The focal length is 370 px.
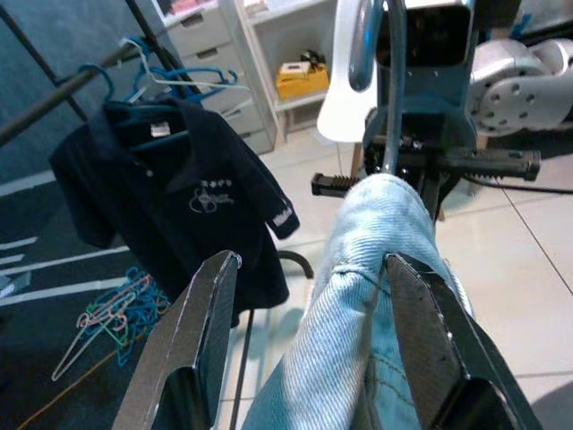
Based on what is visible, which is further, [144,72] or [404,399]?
[144,72]

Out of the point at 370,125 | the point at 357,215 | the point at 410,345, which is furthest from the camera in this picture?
the point at 370,125

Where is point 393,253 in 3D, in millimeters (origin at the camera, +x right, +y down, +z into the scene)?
(31, 11, 105)

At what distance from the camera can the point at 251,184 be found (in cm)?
78.8

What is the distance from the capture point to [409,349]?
8.6cm

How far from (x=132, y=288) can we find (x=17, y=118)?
884mm

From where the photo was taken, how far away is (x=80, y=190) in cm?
63.8

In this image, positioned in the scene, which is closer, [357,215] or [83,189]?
[357,215]

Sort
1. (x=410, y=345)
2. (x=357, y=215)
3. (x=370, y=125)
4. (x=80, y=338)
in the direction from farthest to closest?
(x=80, y=338) > (x=370, y=125) > (x=357, y=215) > (x=410, y=345)

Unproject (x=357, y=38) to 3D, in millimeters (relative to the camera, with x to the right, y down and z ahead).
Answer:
(23, -58, 118)

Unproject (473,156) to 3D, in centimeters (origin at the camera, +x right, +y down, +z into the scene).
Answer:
(9.8, -3.1, 18.8)

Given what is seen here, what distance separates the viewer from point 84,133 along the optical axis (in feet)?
2.05

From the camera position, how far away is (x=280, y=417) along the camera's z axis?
0.09m

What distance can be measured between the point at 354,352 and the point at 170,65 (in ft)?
2.79

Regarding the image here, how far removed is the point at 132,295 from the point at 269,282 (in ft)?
1.88

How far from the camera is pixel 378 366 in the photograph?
0.363 feet

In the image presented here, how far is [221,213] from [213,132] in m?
0.18

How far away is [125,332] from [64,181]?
0.67 m

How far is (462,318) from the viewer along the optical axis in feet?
0.25

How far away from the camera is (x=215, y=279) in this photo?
86 mm

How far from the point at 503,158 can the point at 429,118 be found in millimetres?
47

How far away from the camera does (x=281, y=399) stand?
3.68 inches

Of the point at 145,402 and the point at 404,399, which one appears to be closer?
the point at 145,402
